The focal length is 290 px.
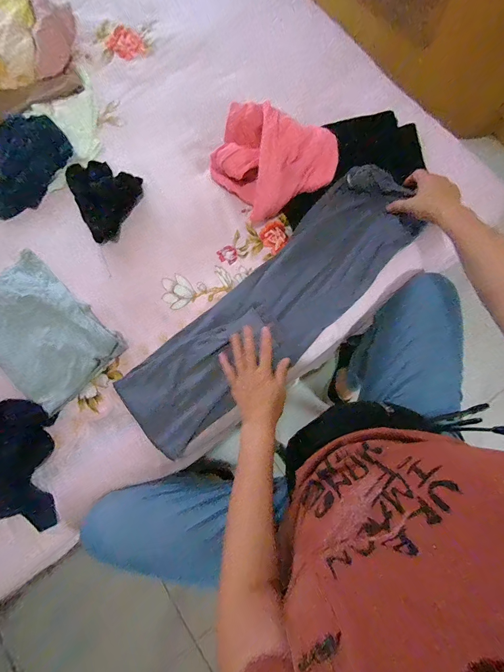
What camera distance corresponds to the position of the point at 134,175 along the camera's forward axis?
0.68m

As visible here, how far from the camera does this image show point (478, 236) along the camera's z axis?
44.8 centimetres

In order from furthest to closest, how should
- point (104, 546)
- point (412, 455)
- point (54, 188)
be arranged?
point (54, 188) > point (104, 546) > point (412, 455)

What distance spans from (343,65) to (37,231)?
2.549ft

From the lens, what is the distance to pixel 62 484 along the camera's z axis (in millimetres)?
550

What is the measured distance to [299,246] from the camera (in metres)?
0.62

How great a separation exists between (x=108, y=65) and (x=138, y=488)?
1022 mm

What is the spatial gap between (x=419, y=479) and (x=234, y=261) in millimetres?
498

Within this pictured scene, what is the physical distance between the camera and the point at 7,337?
1.978 feet

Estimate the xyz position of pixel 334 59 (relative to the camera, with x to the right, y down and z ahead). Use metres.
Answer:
(0.179, -0.599, 0.632)

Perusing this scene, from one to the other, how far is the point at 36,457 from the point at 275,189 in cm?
71.8

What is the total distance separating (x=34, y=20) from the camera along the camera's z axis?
2.361 feet

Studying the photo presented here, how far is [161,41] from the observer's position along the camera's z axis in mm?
765

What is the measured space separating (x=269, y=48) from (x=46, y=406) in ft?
3.05

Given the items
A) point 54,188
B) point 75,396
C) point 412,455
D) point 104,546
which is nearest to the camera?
point 412,455

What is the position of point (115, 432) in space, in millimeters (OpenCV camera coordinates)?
(-269, 191, 576)

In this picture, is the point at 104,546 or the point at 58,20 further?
the point at 58,20

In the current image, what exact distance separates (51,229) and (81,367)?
1.112 ft

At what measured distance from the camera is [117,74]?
75.5 cm

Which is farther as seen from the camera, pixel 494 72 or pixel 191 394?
pixel 494 72

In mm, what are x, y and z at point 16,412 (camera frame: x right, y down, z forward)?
(-471, 153, 585)

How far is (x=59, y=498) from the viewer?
0.54 meters

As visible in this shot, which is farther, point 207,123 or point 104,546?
point 207,123
